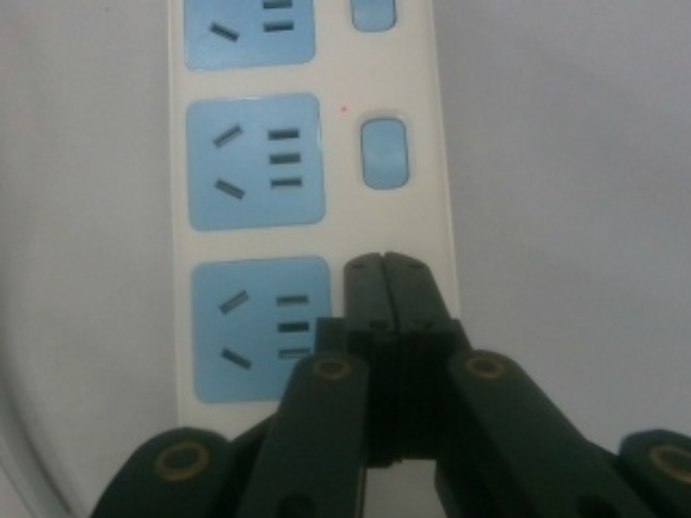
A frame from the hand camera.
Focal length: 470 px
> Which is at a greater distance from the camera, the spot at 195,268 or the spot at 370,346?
The spot at 195,268.
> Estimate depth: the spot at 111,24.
0.152 m.
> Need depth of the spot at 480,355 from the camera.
0.076 m.
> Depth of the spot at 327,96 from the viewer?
0.119 m.
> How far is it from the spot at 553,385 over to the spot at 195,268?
0.107 m.
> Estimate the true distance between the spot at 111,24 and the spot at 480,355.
0.155 m.
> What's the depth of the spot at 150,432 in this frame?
0.140 m.
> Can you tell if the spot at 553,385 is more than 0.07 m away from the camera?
Yes.
